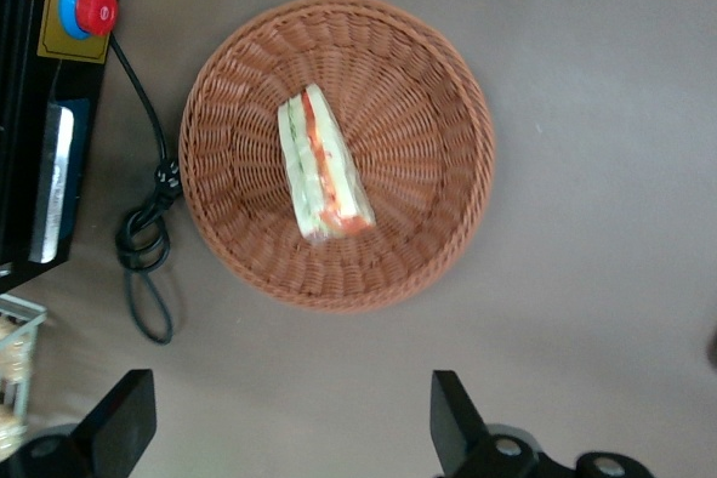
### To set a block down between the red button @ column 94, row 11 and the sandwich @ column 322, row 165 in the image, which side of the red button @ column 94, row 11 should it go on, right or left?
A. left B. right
B. right

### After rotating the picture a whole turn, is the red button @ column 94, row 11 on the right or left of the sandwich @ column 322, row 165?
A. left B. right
A. left

